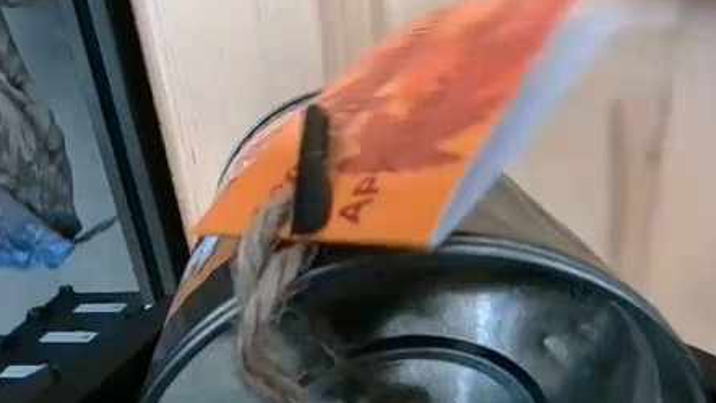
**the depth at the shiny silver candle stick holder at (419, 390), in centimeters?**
Somewhere near 7.5 cm.

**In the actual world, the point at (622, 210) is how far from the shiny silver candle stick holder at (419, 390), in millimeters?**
Around 156 mm, point to point.

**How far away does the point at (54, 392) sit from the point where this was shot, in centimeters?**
Approximately 6.2 cm.

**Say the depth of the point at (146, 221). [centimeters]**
It's 22.6 cm away.

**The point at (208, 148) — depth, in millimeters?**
The point at (208, 148) sits about 213 mm away.

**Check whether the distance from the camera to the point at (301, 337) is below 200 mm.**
Yes.

